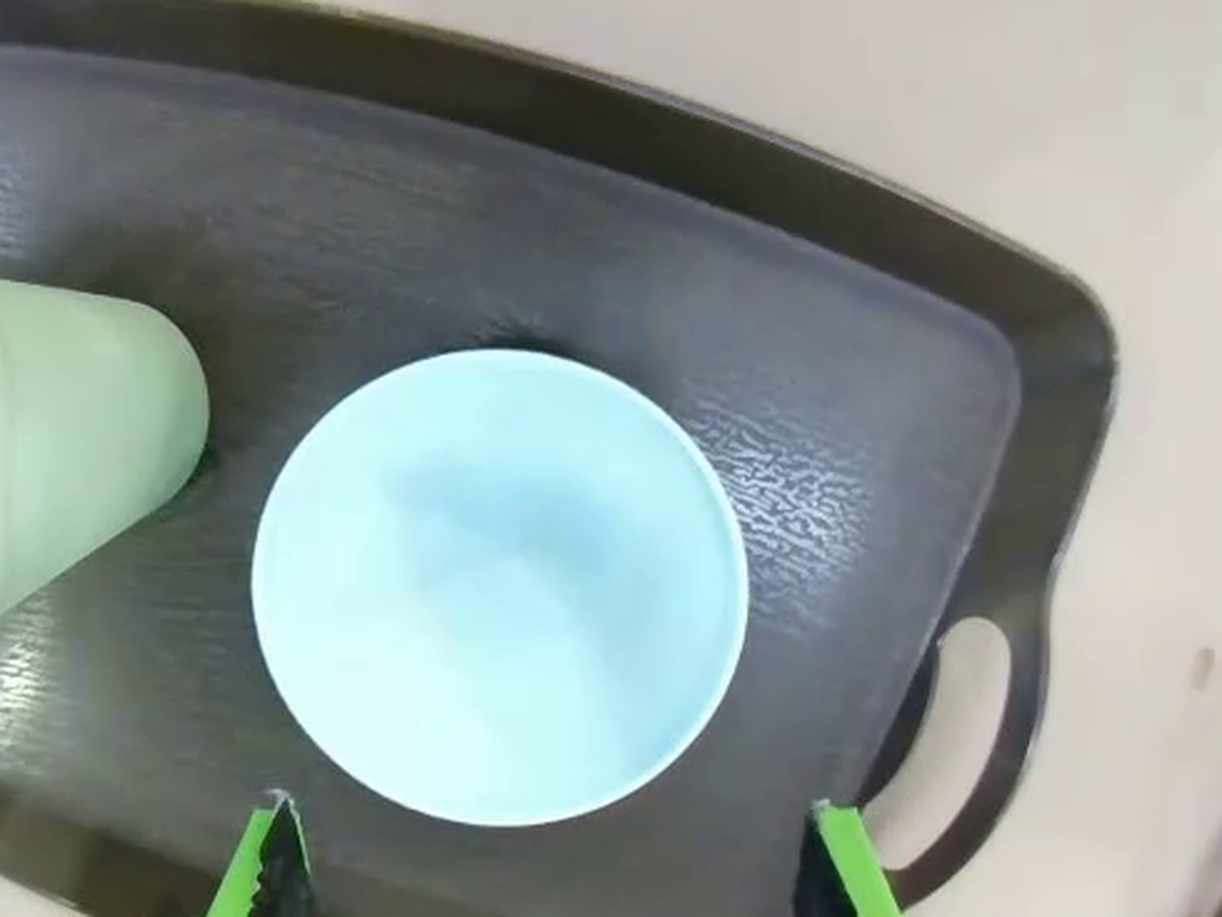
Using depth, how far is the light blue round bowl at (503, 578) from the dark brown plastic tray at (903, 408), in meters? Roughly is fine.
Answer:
0.13 meters
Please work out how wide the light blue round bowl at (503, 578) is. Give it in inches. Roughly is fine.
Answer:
4 inches
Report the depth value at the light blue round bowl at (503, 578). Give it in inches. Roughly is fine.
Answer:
8 inches
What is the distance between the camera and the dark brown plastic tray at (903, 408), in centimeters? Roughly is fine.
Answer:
24 centimeters
